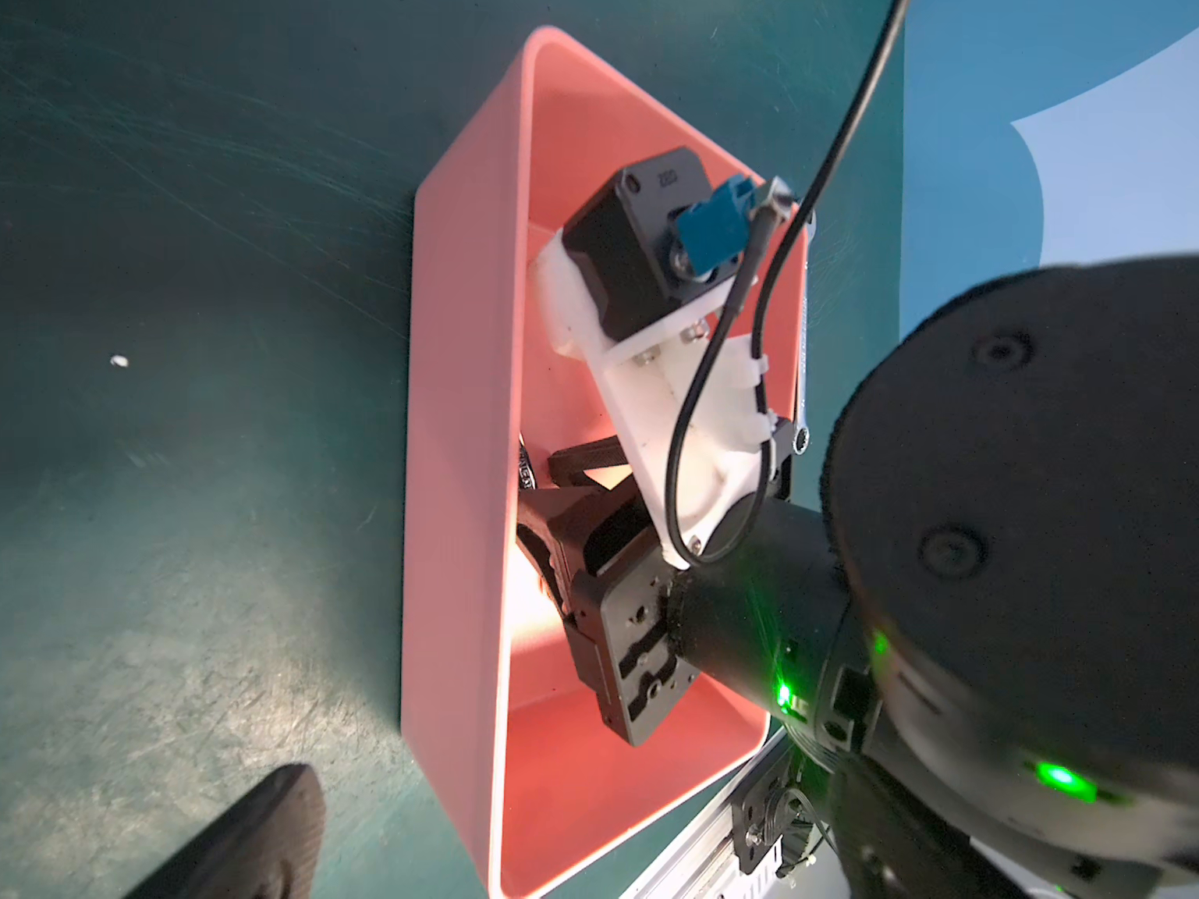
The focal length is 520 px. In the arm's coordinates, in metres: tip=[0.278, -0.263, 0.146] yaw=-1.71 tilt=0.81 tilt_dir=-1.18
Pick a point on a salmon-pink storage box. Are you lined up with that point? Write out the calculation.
Salmon-pink storage box: pixel (544, 787)
Where the gripper would land if lowered straight down: (341, 568)
Error right in the image: about 0.055 m
Error up in the image: about -0.080 m
Image right, in the arm's axes = (cos(yaw), sin(yaw)) = (cos(-1.71), sin(-1.71)) = (-0.139, -0.990)
Image up, in the arm's axes = (-sin(yaw), cos(yaw)) = (0.990, -0.139)
Move = error right * image right + error up * image up = 0.055 * (-0.139, -0.990) + (-0.080) * (0.990, -0.139) = (-0.087, -0.043) m
Goal = tip + move = (0.278, -0.263) + (-0.087, -0.043) = (0.191, -0.306) m
Length of the move = sqrt((-0.087)^2 + (-0.043)^2) = 0.097 m
Lined up (within 0.02 m)? 0.097 >= 0.02, so no
